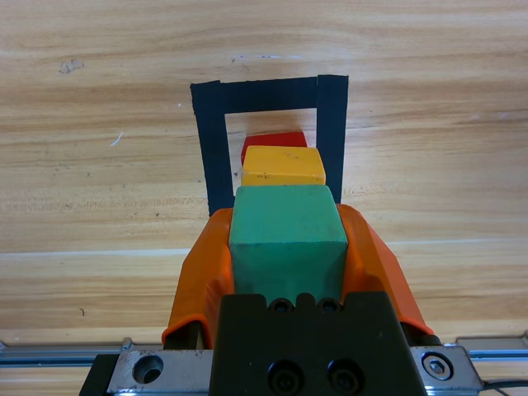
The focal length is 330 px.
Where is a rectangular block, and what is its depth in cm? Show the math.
Pixel: (289, 242)
Opposite edges: (229, 244), (346, 244)
Span in pixels = 346 - 229 = 117 px
Real span ≈ 4.0 cm
Distance = focal length · real span / span in pixels = 330 · 4.0 / 117 = 11.3 cm
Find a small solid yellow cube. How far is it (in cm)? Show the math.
Pixel: (270, 165)
Opposite edges: (243, 165), (322, 165)
Span in pixels = 322 - 243 = 79 px
Real span ≈ 4.0 cm
Distance = focal length · real span / span in pixels = 330 · 4.0 / 79 = 16.7 cm
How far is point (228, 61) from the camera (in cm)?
20.5
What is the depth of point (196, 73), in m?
0.209
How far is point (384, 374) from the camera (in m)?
0.062
